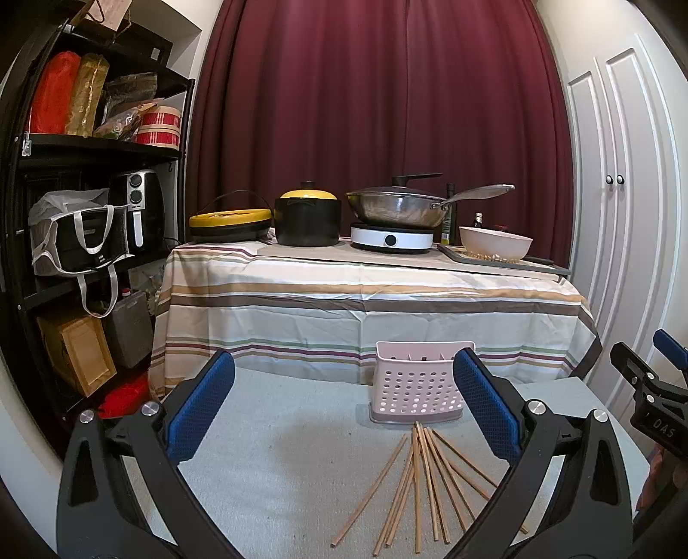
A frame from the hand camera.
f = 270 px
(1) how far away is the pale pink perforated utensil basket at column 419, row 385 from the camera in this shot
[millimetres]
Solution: Around 408 mm
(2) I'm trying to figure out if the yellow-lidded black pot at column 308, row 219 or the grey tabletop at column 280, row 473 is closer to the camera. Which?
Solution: The grey tabletop
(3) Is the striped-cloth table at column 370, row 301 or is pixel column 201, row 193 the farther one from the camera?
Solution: Pixel column 201, row 193
